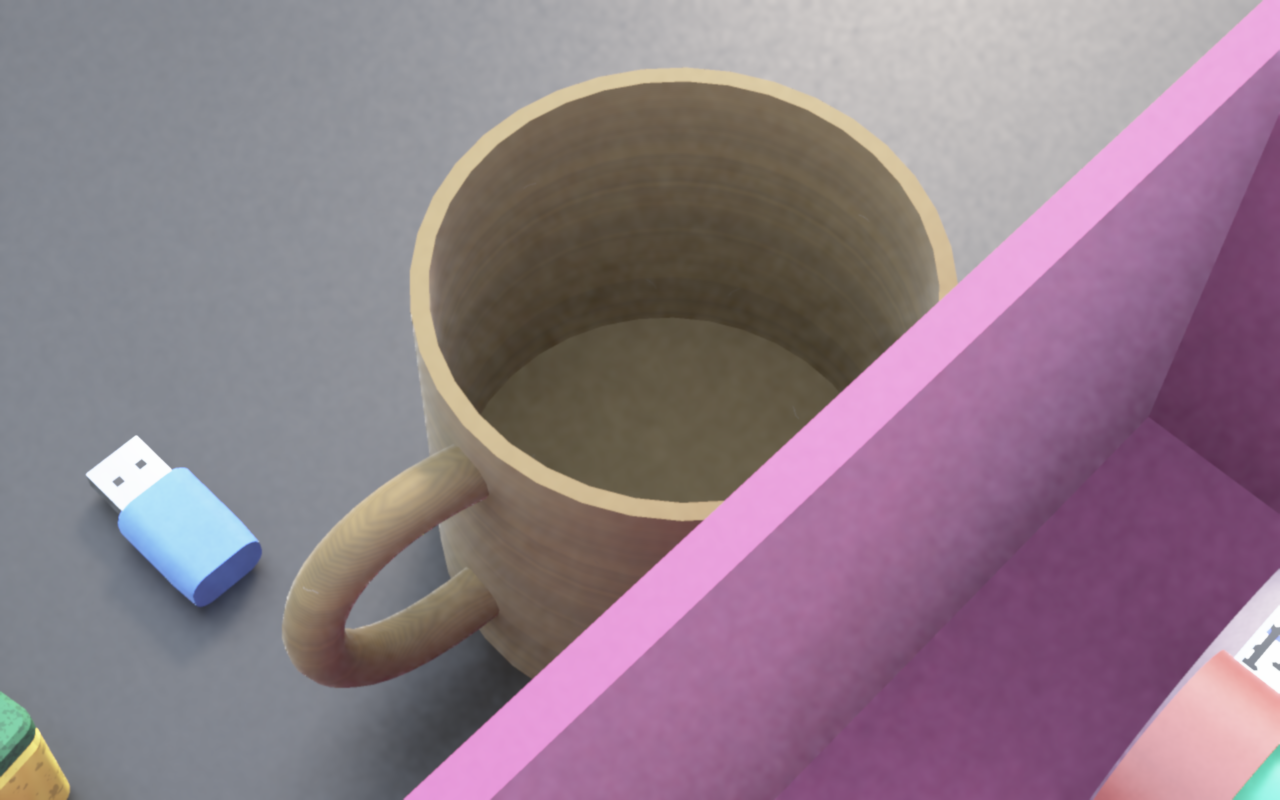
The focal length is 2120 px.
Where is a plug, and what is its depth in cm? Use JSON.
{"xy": [175, 522], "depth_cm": 38.6}
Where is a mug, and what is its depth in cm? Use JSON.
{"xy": [618, 350], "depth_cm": 41.5}
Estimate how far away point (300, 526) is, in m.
0.398
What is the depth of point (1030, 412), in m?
0.330
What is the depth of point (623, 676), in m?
0.254
